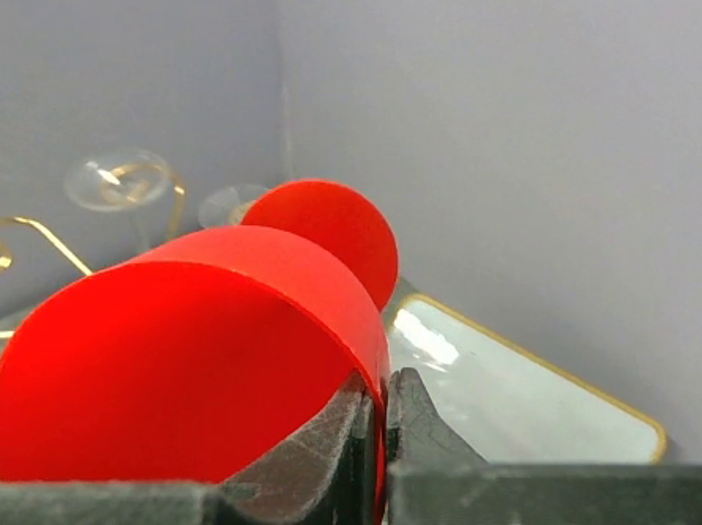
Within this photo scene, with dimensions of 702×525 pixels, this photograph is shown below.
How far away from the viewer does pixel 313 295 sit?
0.13 meters

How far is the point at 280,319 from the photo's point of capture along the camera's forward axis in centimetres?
19.0

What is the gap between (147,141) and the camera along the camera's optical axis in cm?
83.8

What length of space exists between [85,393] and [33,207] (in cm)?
71.6

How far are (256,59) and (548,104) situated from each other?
17.89 inches

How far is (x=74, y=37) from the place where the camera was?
0.71m

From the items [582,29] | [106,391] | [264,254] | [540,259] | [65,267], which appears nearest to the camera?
[264,254]

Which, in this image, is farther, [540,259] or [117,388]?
[540,259]

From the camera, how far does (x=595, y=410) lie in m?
0.57

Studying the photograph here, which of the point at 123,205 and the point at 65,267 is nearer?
the point at 123,205

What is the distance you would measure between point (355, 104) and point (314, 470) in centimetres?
75.7

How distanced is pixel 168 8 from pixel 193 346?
678 mm

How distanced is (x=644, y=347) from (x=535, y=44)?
0.30 m

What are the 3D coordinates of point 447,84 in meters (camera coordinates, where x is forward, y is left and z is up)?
(0.651, -0.101, 0.185)

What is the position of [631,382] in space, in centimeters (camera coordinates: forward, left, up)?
(60.3, -28.7, -12.2)

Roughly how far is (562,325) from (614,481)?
0.66 metres

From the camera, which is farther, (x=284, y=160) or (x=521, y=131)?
(x=284, y=160)

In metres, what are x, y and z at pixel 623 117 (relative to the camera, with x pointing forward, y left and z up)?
(0.497, -0.224, 0.119)

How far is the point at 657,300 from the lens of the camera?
0.54 meters

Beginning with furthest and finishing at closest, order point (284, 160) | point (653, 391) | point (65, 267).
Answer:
point (284, 160) > point (65, 267) > point (653, 391)

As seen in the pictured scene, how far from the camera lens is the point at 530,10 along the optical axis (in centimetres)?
52.9

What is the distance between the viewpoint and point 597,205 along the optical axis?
0.55 metres

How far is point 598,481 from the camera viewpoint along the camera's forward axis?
3.2cm
